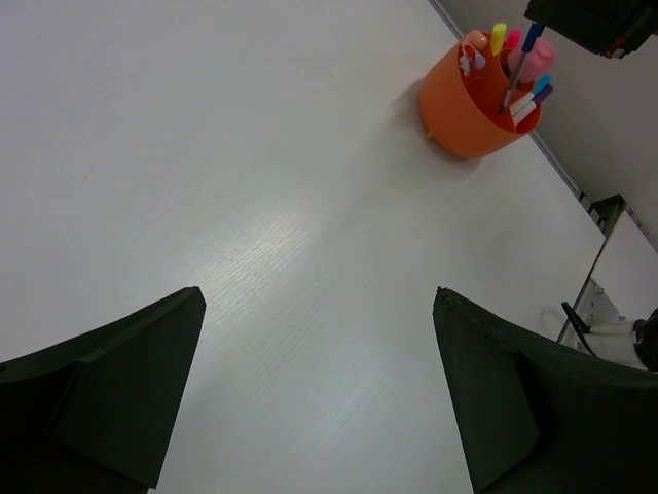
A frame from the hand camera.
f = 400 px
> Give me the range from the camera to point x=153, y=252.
It's 361 mm away.
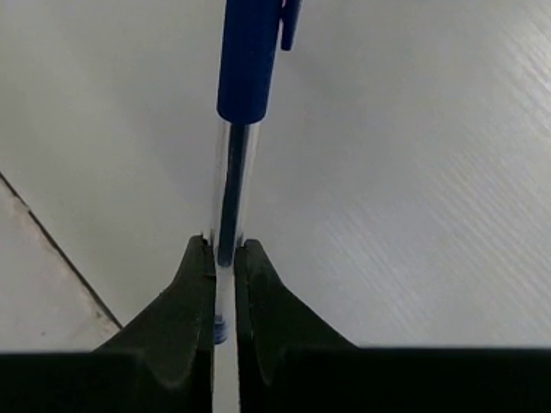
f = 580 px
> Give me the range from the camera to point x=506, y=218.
It's 289 mm away.
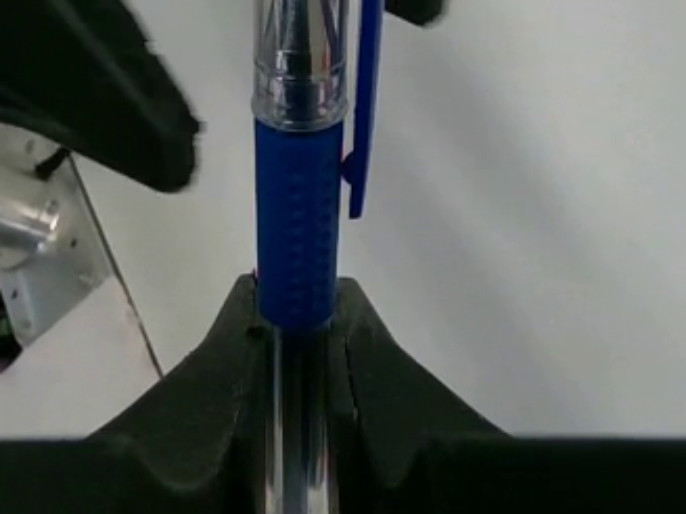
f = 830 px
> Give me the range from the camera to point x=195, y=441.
It's 79 mm away.
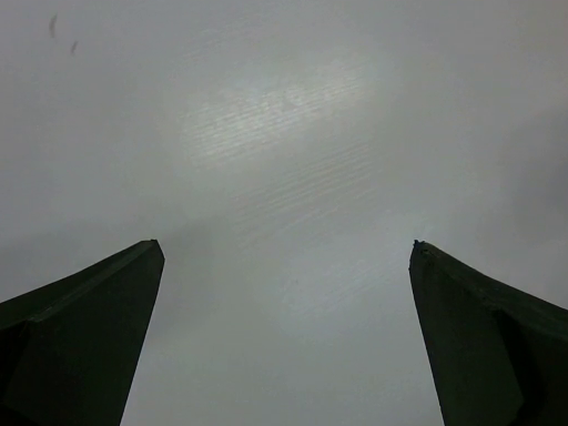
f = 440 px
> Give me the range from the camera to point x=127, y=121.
It's 295 mm away.
